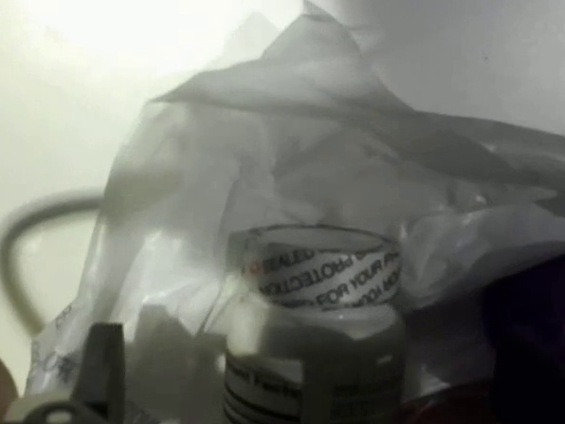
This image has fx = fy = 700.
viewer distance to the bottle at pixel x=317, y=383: 16.6 centimeters
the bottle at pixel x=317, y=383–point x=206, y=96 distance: 7.4 centimeters
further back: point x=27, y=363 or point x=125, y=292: Point x=27, y=363
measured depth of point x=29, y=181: 20.0 centimeters
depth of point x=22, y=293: 20.7 centimeters
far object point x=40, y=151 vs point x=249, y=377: Point x=40, y=151
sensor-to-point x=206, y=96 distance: 17.0 centimeters
